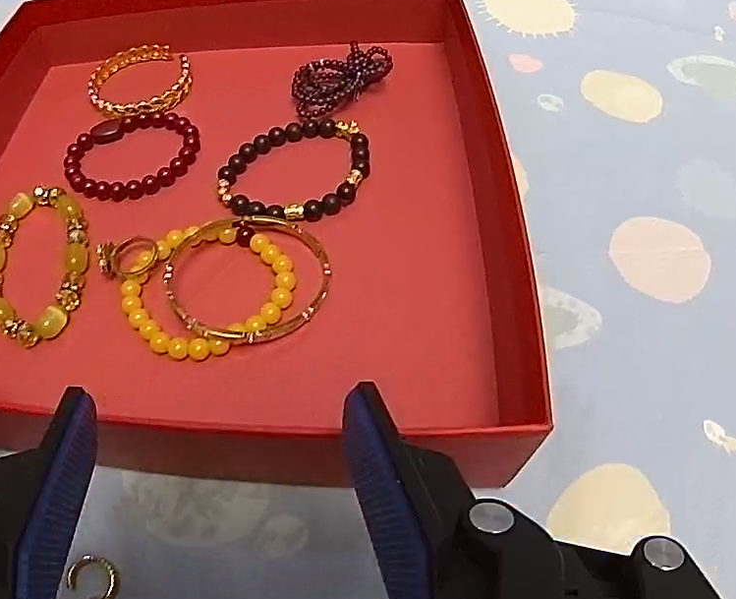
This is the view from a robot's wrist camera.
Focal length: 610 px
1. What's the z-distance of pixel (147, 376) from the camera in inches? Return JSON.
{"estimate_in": 8.1}
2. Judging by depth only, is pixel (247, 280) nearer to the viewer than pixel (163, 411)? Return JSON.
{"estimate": false}
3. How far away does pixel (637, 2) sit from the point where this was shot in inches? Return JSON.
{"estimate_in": 14.0}
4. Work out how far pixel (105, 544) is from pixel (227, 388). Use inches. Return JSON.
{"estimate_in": 2.7}
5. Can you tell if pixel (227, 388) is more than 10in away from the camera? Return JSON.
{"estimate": false}
